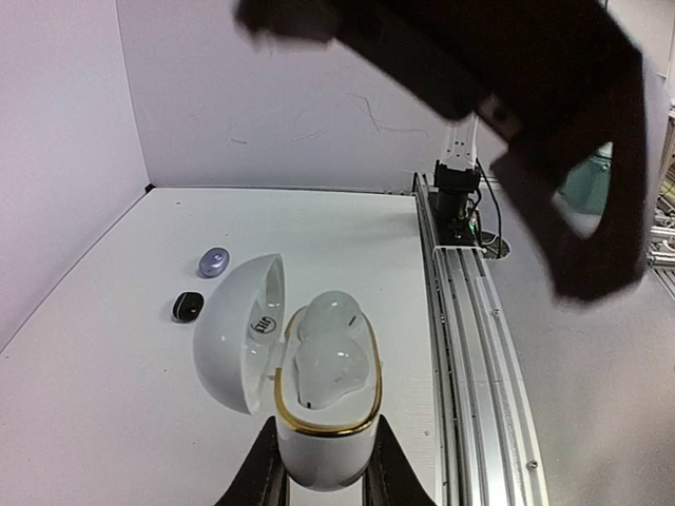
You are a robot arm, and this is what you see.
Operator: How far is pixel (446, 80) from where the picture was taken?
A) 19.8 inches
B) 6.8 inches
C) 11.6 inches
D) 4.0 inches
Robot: D
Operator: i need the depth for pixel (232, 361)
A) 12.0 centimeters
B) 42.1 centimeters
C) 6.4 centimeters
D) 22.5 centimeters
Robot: C
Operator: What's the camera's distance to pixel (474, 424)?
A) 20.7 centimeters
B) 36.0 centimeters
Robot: B
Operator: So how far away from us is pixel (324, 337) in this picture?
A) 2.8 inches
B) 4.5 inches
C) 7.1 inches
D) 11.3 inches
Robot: A
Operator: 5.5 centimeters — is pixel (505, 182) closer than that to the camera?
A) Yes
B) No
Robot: B
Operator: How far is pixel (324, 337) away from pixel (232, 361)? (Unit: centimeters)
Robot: 1.9 centimeters
